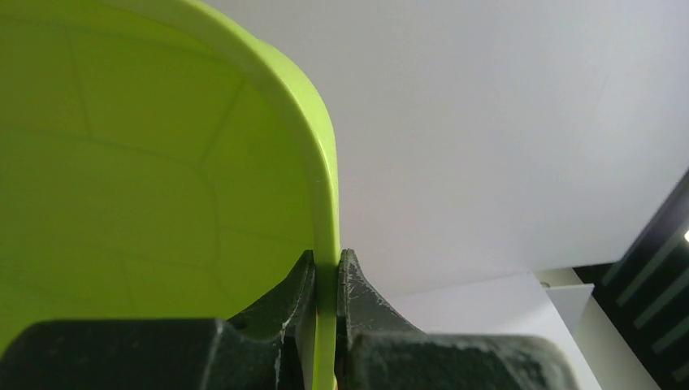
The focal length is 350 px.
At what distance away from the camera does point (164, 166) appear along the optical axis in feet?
0.55

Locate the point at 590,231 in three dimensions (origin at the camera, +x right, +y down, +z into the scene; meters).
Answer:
(0.671, 0.092, 0.964)

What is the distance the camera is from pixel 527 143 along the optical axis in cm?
74.4

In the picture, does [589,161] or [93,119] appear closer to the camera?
[93,119]

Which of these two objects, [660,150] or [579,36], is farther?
[660,150]

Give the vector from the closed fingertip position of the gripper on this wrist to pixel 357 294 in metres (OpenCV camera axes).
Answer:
(0.009, 0.002, -0.054)

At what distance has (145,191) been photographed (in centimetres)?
17.2

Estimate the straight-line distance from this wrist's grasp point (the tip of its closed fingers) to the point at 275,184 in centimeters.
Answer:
4.2

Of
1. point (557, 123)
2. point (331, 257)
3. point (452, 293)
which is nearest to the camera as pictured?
point (331, 257)

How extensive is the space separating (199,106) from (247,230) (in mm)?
60

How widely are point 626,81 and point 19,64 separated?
0.88 metres

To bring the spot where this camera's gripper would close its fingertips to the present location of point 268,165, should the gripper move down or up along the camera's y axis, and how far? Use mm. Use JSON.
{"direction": "up", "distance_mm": 39}

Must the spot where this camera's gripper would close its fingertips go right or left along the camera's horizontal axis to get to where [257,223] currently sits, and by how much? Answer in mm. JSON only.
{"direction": "left", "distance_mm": 37}

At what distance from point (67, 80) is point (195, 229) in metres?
0.09

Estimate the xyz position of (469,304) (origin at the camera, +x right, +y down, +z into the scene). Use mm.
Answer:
(348, 306, 1013)

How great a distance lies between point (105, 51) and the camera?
0.468 feet

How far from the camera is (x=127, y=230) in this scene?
181mm

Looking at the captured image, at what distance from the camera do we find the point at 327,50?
575 millimetres

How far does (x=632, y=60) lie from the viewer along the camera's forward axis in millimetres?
646

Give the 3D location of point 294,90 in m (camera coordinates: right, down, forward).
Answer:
(-0.018, -0.035, 0.112)

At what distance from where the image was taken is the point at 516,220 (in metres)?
0.90

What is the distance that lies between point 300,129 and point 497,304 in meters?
1.05

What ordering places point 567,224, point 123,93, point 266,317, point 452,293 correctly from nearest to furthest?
point 266,317 → point 123,93 → point 567,224 → point 452,293

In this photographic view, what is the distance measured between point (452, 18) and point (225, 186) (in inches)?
21.34

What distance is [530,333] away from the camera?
3.074ft

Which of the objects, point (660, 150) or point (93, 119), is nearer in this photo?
point (93, 119)

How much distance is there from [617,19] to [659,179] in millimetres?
479
